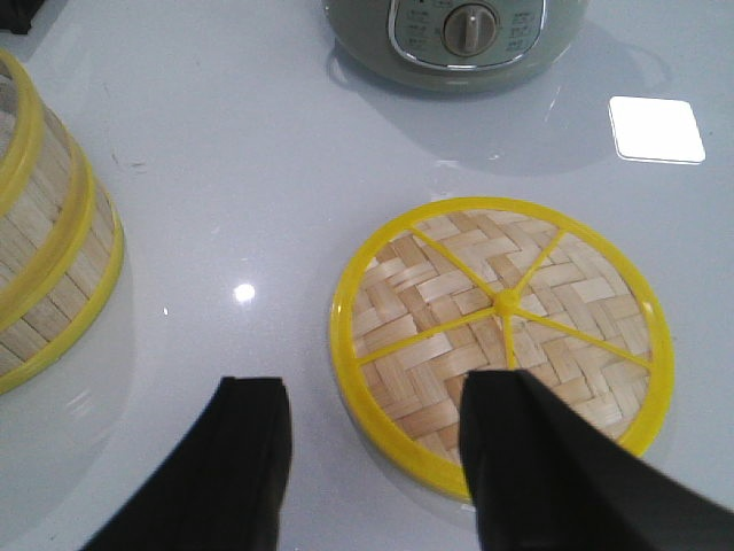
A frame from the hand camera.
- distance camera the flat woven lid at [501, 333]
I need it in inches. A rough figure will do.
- 14 in
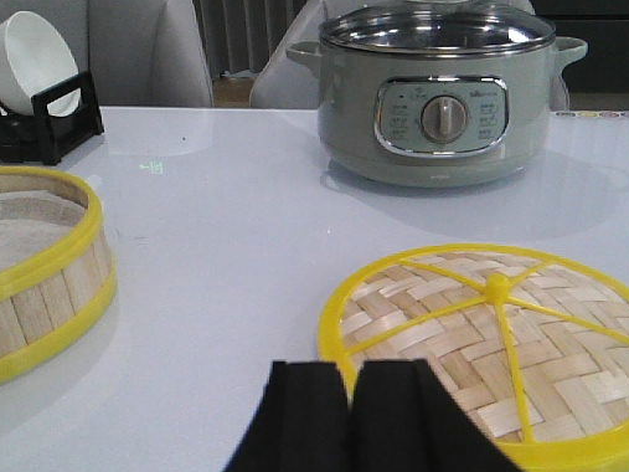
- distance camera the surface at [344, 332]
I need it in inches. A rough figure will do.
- 15 in
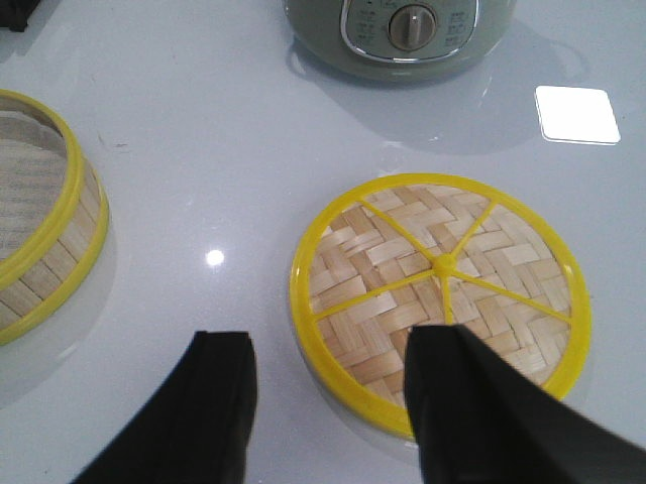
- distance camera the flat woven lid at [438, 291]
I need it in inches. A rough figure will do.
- 14 in
